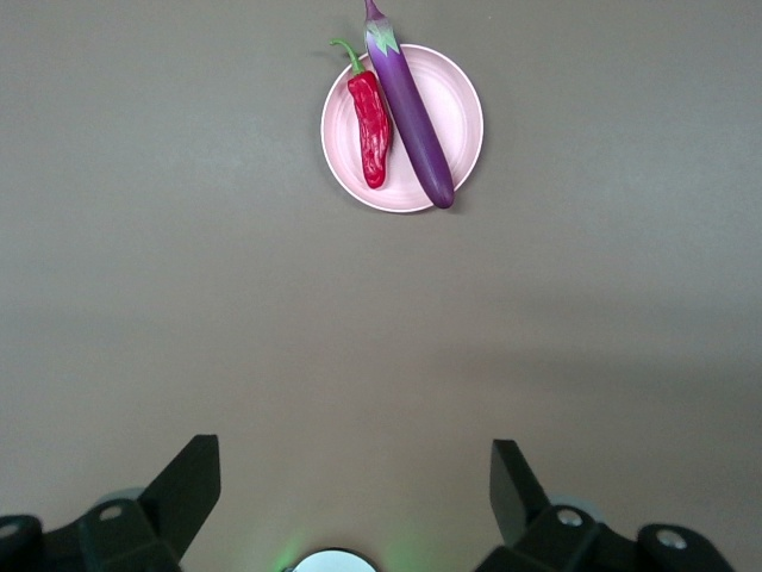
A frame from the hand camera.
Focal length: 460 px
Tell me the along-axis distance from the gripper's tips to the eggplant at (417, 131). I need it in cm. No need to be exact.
39 cm.

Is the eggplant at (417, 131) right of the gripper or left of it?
Right.

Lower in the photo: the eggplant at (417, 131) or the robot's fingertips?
The robot's fingertips.

